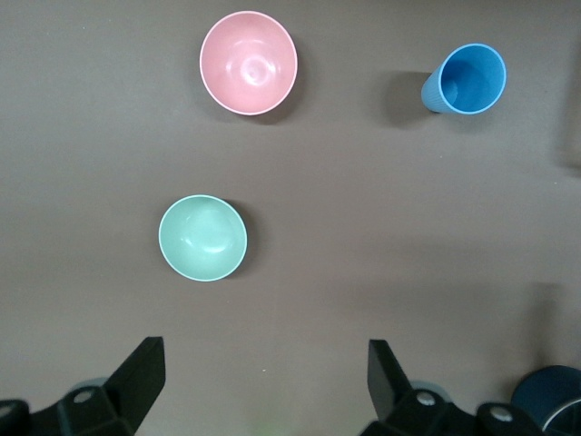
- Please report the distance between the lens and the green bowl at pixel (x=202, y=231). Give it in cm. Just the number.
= 57.7
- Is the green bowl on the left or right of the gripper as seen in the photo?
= left
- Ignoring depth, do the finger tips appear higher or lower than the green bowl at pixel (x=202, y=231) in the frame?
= lower
